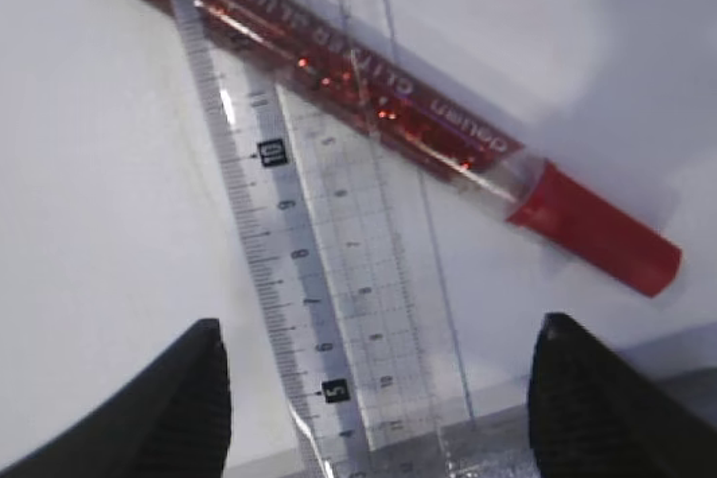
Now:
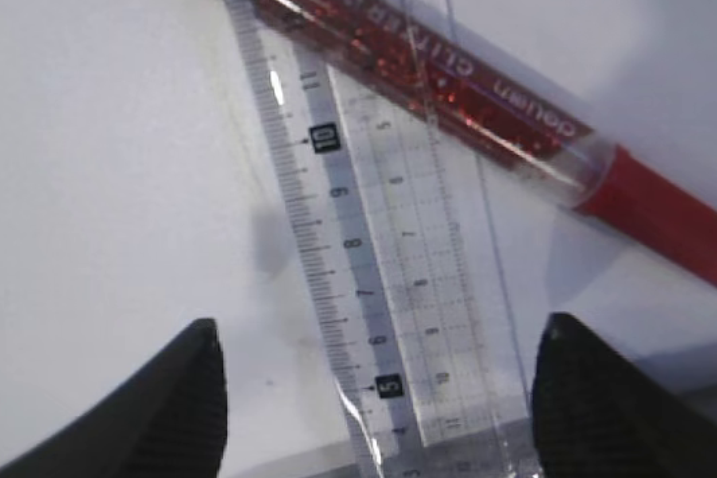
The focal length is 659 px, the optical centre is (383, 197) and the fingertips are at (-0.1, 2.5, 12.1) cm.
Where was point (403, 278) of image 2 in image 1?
[349, 287]
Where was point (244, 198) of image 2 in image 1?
[194, 213]
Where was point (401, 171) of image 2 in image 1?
[345, 185]
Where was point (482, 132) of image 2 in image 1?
[421, 148]
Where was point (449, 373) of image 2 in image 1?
[393, 377]
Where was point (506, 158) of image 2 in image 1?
[443, 171]
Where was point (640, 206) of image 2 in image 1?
[567, 216]
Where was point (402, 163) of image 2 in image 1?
[347, 177]
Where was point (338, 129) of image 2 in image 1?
[285, 145]
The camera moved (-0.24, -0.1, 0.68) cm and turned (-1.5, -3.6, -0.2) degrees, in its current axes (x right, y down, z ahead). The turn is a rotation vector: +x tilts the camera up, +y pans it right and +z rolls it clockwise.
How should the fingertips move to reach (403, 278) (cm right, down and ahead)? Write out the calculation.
In image 1: (349, 287)
Lens distortion: small
Corrected for the turn = (349, 287) rotated by (1.5, 3.6, 0.2) degrees = (390, 269)
Shift in x = 390 - 403 = -13 px
Pixels from centre = 390 - 383 = 7 px
Depth = (focal length * move right - pixels from centre * move ahead) / shift = (659 * (-0.24) - 7 * 0.68) / (-13) = (-158.16 - 4.76) / (-13) = -162.92 / (-13) = 12.5 cm
Right of the camera = (x - centre x) * depth / focal length = (403 - 383) * 12.5 / 659 = 0.4 cm
Down from the camera = (y - centre y) * depth / focal length = (278 - 197) * 12.5 / 659 = 1.5 cm
Offset = (right, down, depth) - fingertips = (0.4, 1.5, 12.5) - (-0.1, 2.5, 12.1) = (0.5, -1.0, 0.4) cm
Would closing now pinch that exact spot? maybe
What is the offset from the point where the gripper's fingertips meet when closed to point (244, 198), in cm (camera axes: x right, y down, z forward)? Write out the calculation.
In image 1: (194, 213)
Lens distortion: small
Corrected for the turn = (194, 213) rotated by (1.5, 3.6, 0.2) degrees = (238, 195)
Shift in x = 238 - 244 = -6 px, too small to triangulate
Depth: about 13.5 cm
Right of the camera = (x - centre x) * depth / focal length = (244 - 383) * 13.5 / 659 = -2.8 cm
Down from the camera = (y - centre y) * depth / focal length = (198 - 197) * 13.5 / 659 = 0.0 cm
Offset = (right, down, depth) - fingertips = (-2.8, 0.0, 13.5) - (-0.1, 2.5, 12.1) = (-2.7, -2.5, 1.4) cm
Would closing now pinch that exact spot? no
